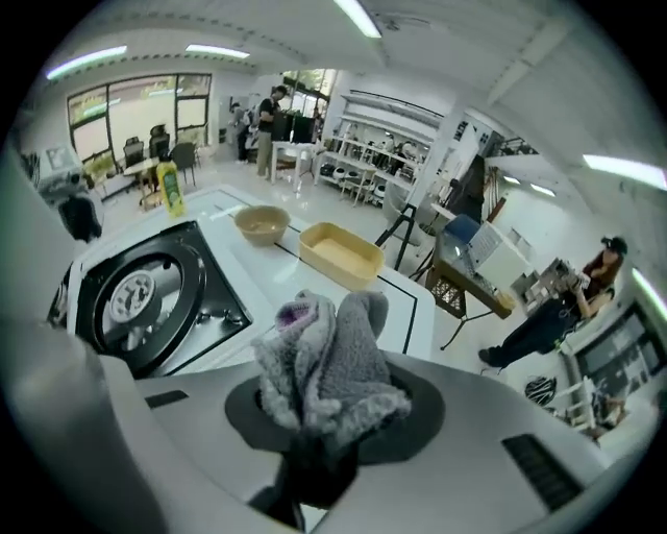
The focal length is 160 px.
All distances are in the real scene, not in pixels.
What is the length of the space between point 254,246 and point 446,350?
1661 millimetres

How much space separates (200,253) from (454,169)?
642.2cm

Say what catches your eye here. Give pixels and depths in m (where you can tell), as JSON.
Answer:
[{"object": "tan bowl", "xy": [261, 223], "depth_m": 0.344}, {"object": "yellow tray", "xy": [341, 255], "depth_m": 0.348}, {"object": "bunched grey cloth", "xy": [327, 365]}]

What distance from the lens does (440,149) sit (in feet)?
6.645

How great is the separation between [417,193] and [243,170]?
150.39 inches

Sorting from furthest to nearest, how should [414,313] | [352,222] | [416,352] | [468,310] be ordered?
[352,222]
[468,310]
[414,313]
[416,352]

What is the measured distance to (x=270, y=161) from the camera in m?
2.535

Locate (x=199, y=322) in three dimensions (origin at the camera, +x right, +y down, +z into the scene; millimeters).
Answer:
(-124, 48, 112)

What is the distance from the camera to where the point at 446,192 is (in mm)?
4306

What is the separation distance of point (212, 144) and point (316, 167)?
3.085 m

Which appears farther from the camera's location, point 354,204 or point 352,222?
point 354,204

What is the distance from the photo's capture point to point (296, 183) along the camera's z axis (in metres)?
2.582

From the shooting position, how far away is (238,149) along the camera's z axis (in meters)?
3.339

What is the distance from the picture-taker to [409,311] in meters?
0.290

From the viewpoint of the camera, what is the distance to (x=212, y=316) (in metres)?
0.119

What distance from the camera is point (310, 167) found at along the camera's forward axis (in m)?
3.425

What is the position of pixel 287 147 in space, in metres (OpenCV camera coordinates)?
(-0.813, -2.019, 2.157)

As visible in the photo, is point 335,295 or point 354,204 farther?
point 354,204
